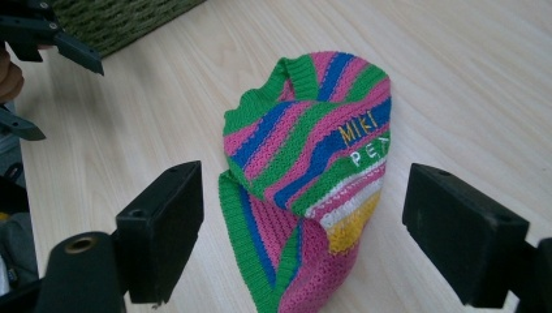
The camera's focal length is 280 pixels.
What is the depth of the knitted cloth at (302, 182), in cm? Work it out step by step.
Physical size ≈ 12.2 cm
Opposite edges: (222, 174), (379, 190)
Apparent size = √((379 − 222)² + (190 − 174)²) = 158 px
Distance from the camera = focal length × physical size ÷ apparent size = 280 × 12.2 ÷ 158 = 21.6 cm
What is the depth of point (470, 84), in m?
0.235
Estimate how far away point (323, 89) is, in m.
0.247
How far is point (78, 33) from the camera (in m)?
0.307
